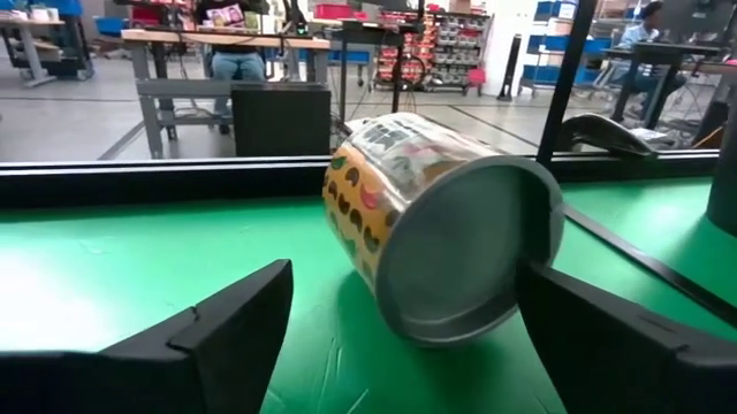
The estimated depth of the surface at column 225, row 71 from the camera is 9 feet.
Along the camera's viewing axis, the surface at column 188, row 116 is 9 feet out.
The distance between the lens and the surface at column 668, row 30 is 10 feet.
The distance separating the surface at column 542, row 92 and the surface at column 337, row 308 is roughly 19 feet.
The surface at column 542, row 92 has a depth from the camera of 17 feet.
The surface at column 188, row 116 lies at a distance from the surface at column 668, row 30 of about 13 feet.
Of the surface at column 337, row 308 and the surface at column 192, row 337, the more distant from the viewpoint is the surface at column 337, row 308.
